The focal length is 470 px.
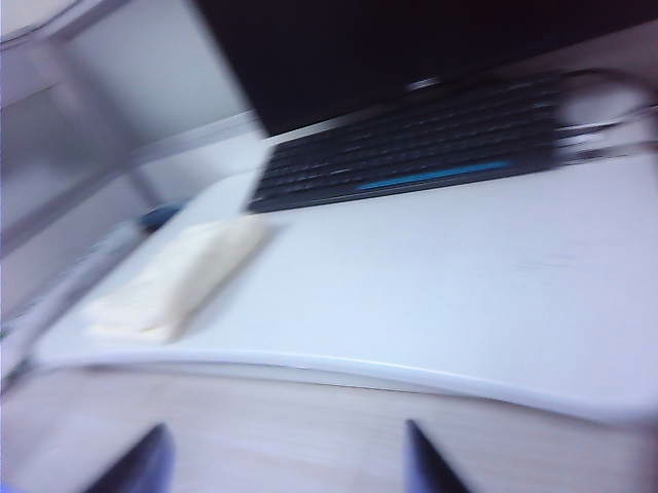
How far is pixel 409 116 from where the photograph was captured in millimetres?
633

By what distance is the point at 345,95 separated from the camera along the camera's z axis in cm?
62.0

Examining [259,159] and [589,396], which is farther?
[259,159]

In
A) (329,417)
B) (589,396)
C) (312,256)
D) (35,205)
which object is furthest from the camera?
(35,205)

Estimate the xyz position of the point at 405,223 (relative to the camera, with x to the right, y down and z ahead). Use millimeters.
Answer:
(76, -23, 504)

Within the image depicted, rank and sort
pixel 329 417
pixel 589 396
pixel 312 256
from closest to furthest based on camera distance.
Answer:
pixel 589 396 → pixel 329 417 → pixel 312 256

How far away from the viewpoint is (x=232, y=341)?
1.506ft

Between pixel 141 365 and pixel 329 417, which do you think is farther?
pixel 141 365

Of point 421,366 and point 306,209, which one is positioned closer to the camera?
point 421,366

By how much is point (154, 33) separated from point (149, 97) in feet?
0.460

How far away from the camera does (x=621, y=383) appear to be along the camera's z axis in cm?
26.2

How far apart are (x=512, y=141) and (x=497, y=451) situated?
1.043 ft

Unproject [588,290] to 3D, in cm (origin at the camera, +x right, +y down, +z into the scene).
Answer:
(17.5, 3.1, 32.5)

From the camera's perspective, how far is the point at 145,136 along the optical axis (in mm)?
999

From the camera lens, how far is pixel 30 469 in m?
0.508

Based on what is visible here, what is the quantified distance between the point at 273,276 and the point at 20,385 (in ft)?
1.473

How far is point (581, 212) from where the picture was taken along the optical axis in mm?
394

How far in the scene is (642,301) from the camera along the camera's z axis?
0.299 m

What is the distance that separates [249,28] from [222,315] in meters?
0.374

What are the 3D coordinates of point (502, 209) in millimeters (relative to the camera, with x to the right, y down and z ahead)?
(160, -34, 447)

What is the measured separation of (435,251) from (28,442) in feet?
1.725

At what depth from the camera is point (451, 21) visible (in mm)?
503

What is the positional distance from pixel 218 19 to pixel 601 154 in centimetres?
49.1
